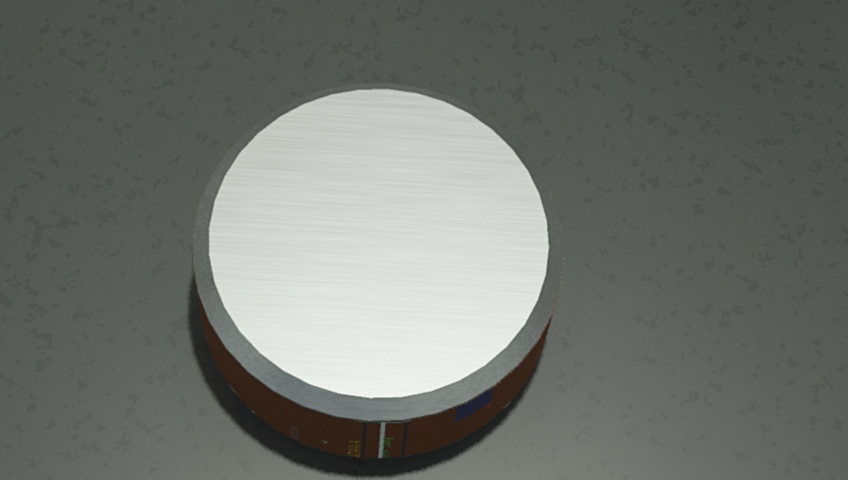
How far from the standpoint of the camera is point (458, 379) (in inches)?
15.85

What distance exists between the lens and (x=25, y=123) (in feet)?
1.520

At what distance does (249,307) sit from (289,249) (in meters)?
0.017

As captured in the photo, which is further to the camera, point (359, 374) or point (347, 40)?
point (347, 40)

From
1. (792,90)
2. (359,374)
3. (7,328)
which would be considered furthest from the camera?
(792,90)

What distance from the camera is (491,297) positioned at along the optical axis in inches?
16.18

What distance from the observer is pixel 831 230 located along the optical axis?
1.513 ft

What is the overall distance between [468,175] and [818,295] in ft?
0.317

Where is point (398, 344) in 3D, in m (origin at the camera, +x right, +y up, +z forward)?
(-0.006, -0.023, 0.405)

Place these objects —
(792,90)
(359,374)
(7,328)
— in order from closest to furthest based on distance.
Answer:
(359,374) → (7,328) → (792,90)

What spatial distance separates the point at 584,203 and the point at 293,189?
0.081 meters

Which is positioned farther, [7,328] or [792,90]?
[792,90]

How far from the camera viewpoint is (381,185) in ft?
1.383

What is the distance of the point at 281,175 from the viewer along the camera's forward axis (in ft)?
1.383

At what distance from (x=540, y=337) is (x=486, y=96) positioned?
0.084 metres

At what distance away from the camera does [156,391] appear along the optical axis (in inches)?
17.13

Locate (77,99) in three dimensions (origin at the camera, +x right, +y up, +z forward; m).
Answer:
(-0.088, 0.036, 0.467)

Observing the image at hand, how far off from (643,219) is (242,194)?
105mm

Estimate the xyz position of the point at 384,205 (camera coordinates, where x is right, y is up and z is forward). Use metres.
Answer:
(-0.009, 0.008, 0.419)

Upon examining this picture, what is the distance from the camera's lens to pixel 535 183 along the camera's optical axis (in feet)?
1.392

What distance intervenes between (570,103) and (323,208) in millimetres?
86

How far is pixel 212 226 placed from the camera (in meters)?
0.415
